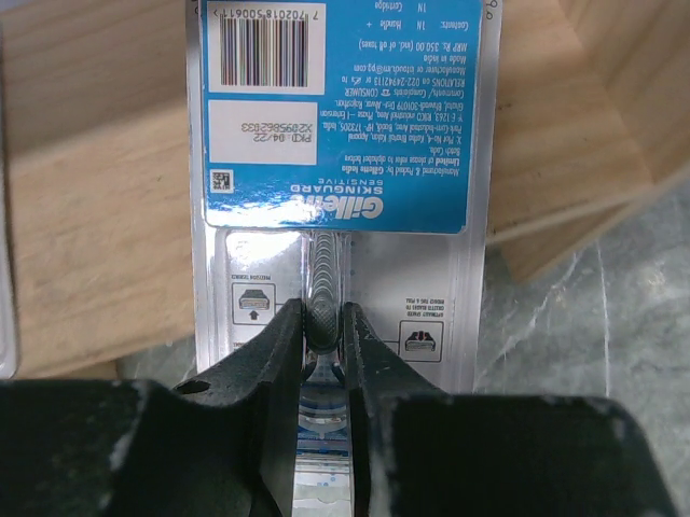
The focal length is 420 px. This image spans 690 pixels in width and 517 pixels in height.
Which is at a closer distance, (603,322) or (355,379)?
(355,379)

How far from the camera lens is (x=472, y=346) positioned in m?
0.148

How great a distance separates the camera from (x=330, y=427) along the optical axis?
13.6 centimetres

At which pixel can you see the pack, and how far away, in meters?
[340, 162], 0.125 meters

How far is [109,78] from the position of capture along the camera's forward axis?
206 millimetres

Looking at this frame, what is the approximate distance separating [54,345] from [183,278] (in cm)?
6.2

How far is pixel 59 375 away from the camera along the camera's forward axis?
6.88 inches

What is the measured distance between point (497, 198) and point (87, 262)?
0.576 ft

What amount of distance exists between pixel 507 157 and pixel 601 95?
4.7cm

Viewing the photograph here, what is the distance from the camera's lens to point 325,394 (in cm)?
13.5

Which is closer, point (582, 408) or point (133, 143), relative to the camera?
point (582, 408)

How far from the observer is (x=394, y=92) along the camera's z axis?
0.122 m

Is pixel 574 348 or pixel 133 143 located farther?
pixel 574 348

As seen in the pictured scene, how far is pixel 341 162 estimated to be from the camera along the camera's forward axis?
125mm

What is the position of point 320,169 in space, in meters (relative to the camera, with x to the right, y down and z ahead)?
(-0.007, -0.027, 0.126)

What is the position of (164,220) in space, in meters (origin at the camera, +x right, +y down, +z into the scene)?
(-0.078, -0.018, 0.183)

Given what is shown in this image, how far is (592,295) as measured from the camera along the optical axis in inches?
13.95

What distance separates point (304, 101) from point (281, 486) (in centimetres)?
9.9
